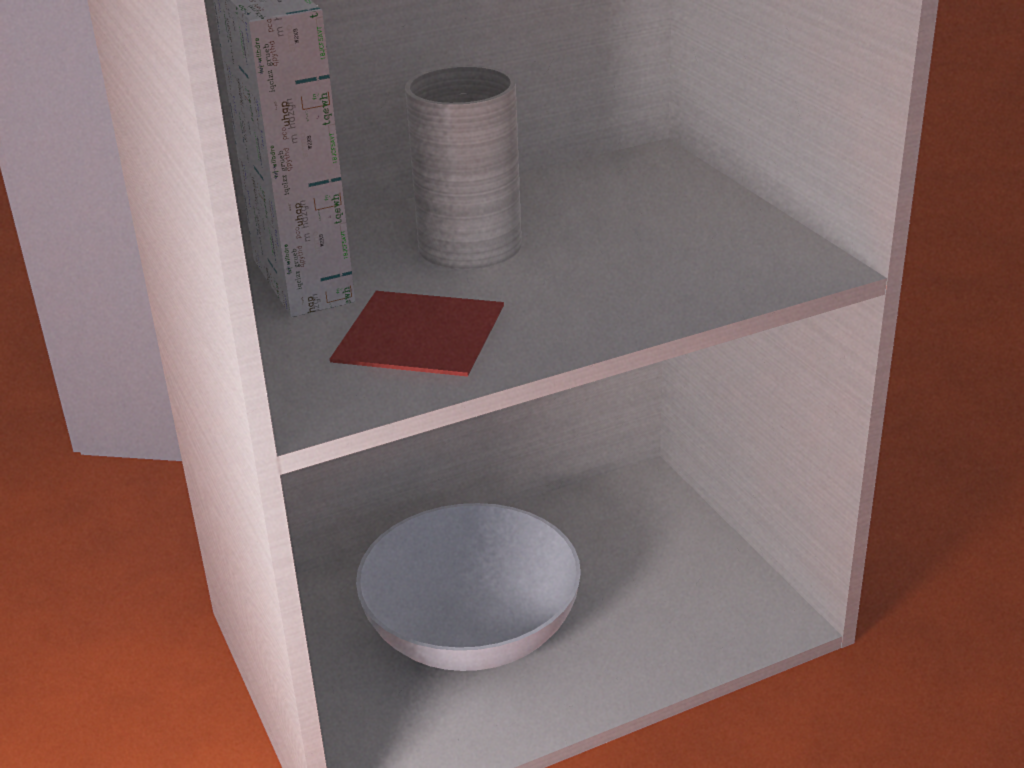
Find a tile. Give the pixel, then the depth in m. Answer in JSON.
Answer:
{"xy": [419, 333], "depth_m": 0.790}

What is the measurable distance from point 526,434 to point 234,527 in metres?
0.337

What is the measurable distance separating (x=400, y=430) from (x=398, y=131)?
28.1 cm

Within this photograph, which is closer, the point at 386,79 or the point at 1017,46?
the point at 386,79

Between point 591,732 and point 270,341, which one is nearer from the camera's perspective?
point 270,341

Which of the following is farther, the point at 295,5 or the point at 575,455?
the point at 575,455

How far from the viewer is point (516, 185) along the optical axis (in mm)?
854

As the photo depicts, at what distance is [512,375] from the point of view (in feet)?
2.470

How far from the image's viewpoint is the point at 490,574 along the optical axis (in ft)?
3.429

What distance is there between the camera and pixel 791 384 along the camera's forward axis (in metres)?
0.960

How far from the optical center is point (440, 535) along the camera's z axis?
104.9 centimetres

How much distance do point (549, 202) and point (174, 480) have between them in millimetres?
463

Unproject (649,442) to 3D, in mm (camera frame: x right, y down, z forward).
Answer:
(117, 50, 1169)

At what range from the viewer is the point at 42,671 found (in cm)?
100.4

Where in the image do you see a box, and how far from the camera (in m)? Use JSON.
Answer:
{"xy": [287, 148], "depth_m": 0.763}

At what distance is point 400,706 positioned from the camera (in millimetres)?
946

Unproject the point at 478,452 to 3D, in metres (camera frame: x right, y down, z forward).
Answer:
(-0.027, 0.055, 1.091)

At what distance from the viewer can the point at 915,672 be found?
0.970m

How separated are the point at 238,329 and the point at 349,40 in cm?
30.0
